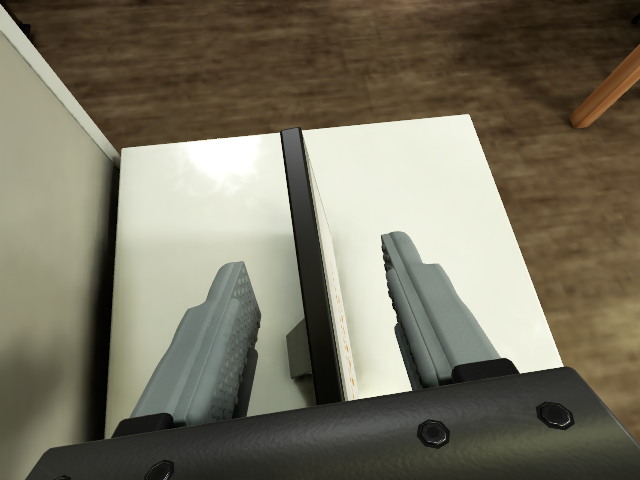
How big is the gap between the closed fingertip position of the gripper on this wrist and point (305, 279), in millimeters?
46

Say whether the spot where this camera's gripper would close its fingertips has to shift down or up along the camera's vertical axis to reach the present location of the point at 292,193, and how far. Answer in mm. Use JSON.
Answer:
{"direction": "up", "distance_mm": 42}

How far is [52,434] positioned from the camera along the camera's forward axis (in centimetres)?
28.2

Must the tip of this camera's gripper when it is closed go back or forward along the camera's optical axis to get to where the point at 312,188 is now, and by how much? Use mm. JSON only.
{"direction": "forward", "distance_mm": 80}

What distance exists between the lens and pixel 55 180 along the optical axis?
32.6cm

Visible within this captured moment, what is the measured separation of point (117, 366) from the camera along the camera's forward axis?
0.343 m

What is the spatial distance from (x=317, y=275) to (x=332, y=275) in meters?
0.070

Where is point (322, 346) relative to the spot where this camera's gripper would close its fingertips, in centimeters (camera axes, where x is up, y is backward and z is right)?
(-3.8, -3.1, 0.2)

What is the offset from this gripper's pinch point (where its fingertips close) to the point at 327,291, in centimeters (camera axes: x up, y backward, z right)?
(-1.2, -4.3, 0.5)

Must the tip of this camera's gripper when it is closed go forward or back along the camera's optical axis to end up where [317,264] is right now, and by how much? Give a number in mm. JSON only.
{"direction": "forward", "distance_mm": 47}

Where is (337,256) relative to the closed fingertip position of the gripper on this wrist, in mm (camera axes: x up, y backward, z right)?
(-2, -239, 19)

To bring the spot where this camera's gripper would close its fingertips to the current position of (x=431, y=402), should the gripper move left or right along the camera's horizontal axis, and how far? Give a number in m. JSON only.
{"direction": "right", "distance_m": 0.019}

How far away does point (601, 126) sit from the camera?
1.443 m

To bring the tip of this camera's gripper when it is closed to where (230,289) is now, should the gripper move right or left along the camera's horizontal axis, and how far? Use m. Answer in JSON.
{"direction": "left", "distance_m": 0.030}

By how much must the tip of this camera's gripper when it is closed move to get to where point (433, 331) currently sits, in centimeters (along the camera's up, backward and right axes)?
(-0.7, 6.3, 2.8)

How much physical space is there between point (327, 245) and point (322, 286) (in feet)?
0.273

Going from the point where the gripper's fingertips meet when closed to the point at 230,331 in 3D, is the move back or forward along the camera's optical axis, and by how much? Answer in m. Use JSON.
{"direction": "back", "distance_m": 0.042}

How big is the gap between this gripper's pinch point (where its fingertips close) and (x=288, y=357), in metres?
0.221

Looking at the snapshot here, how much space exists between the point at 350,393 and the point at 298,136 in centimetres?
15.8

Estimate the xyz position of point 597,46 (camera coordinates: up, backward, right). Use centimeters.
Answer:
(84.2, -161.0, 120.8)
